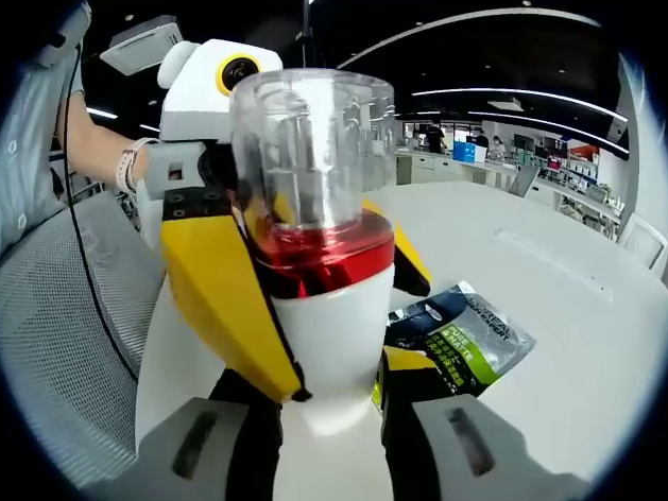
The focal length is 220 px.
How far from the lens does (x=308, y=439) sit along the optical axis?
10.1 cm

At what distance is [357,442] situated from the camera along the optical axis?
0.324 ft

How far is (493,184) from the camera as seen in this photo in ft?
7.722

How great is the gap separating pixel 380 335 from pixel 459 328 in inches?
5.57

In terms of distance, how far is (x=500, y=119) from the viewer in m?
3.542

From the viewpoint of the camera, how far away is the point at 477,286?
228 millimetres

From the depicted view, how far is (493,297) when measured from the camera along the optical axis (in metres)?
0.205

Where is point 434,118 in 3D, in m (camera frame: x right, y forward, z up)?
(2.488, 4.405, 3.251)

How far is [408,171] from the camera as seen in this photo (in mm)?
3599

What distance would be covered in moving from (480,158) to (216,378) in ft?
10.571

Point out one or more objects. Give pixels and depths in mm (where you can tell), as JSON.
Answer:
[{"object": "grey mesh chair", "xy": [58, 314]}, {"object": "table", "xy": [568, 314]}, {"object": "sachet", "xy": [462, 341], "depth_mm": 156}]

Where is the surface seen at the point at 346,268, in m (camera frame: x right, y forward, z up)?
(0.003, 0.056, -0.004)

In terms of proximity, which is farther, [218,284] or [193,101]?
[193,101]

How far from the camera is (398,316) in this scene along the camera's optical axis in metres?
0.196

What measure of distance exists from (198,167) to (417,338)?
0.641 feet

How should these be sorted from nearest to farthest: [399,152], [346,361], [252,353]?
[252,353] → [346,361] → [399,152]

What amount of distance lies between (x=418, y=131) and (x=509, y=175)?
3.538 m

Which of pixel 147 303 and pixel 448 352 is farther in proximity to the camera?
pixel 147 303
